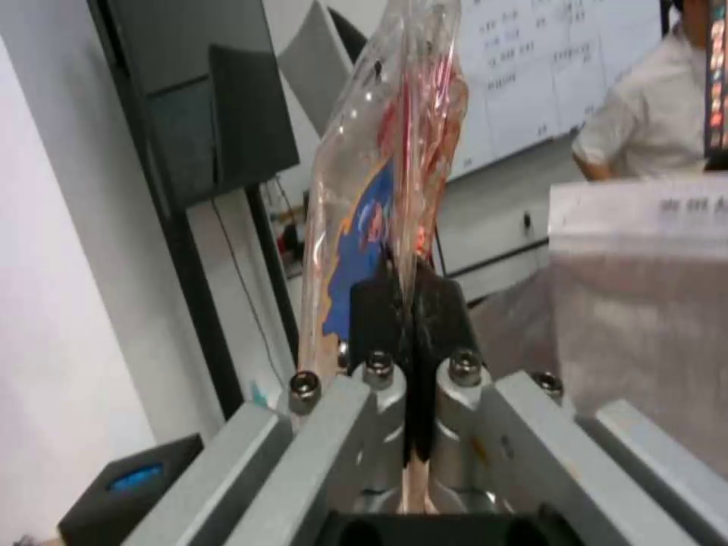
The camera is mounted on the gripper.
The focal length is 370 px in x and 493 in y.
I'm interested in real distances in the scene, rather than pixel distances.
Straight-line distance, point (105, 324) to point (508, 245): 2.76m.
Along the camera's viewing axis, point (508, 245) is 2.90m out.
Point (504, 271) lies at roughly 2.92m from the camera.
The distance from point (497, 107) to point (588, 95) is 0.64m.
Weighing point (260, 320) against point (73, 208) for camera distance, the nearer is point (73, 208).
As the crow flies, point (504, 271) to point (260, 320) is 2.18m.
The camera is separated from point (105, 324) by 0.67m.
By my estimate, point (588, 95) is 2.58m from the camera.
